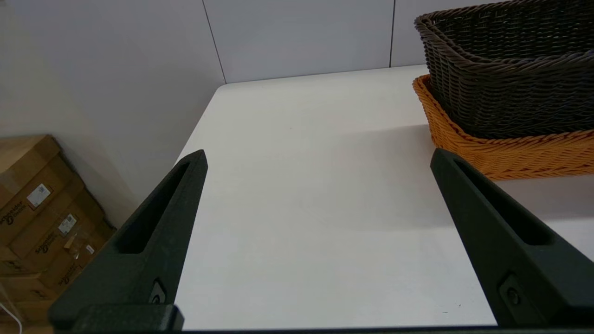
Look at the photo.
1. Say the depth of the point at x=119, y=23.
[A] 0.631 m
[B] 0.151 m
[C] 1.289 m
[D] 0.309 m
A
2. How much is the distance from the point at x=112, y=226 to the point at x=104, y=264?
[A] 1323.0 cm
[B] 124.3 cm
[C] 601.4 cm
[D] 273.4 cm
B
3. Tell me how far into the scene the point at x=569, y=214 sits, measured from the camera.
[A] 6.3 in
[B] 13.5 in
B
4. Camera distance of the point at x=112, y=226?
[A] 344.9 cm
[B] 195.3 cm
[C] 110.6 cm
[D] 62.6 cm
C
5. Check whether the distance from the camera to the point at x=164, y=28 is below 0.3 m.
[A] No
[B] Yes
A
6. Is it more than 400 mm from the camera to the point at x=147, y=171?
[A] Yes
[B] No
A
